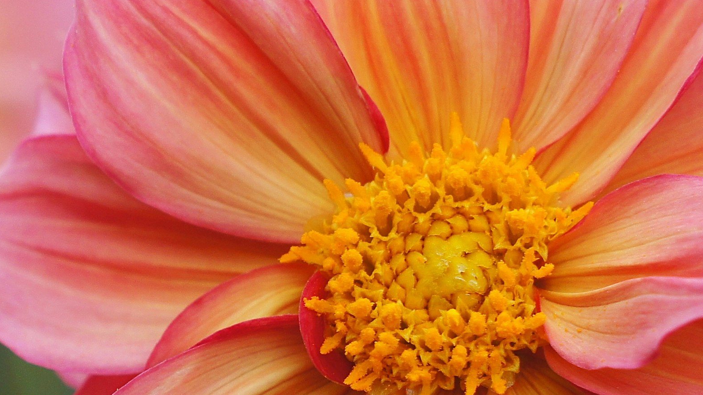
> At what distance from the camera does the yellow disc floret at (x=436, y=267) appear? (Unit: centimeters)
18.0 centimeters
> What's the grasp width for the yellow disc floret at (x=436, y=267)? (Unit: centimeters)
2.7 centimeters
